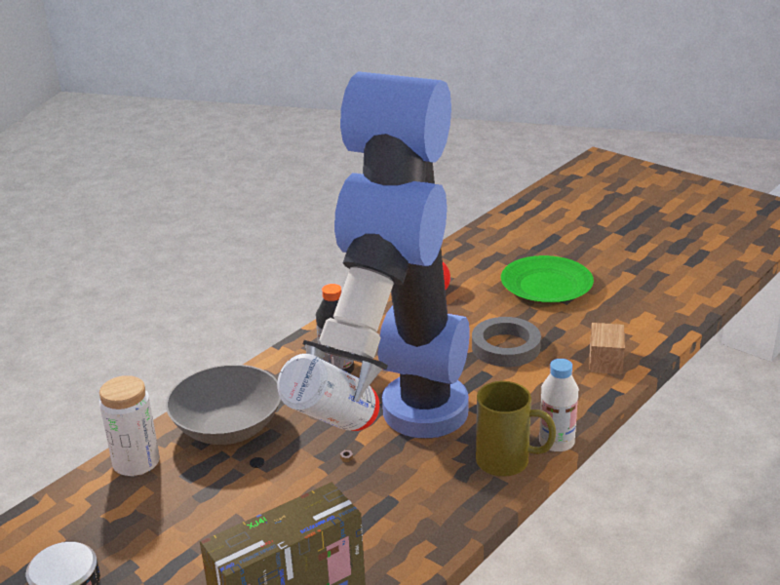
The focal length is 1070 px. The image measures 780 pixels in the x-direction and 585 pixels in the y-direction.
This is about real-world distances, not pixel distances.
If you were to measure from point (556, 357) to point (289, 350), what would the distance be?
0.44 meters

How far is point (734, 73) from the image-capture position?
4389 millimetres

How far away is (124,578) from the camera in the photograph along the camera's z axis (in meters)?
1.34

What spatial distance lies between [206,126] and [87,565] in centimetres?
369.0

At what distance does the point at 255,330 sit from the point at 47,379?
2.093ft

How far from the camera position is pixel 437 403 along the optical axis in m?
1.56

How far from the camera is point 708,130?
178.62 inches

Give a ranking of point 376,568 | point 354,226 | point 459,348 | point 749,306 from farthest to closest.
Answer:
point 749,306, point 459,348, point 376,568, point 354,226

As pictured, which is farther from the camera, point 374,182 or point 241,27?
point 241,27

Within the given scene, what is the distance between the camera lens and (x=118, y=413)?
4.752 ft

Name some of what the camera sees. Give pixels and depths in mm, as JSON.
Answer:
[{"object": "jar", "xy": [129, 425], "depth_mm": 1460}, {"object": "bowl", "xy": [223, 403], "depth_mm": 1638}]

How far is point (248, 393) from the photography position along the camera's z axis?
1.64m

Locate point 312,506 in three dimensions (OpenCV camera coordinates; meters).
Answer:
(-0.084, 0.231, 1.157)

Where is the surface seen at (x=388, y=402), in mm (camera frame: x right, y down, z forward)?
(-2, 162, 1583)

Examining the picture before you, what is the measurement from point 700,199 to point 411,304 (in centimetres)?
99.0

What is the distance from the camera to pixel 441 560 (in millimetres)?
1354

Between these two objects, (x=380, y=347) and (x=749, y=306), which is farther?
(x=749, y=306)

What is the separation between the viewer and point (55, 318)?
3.45 metres
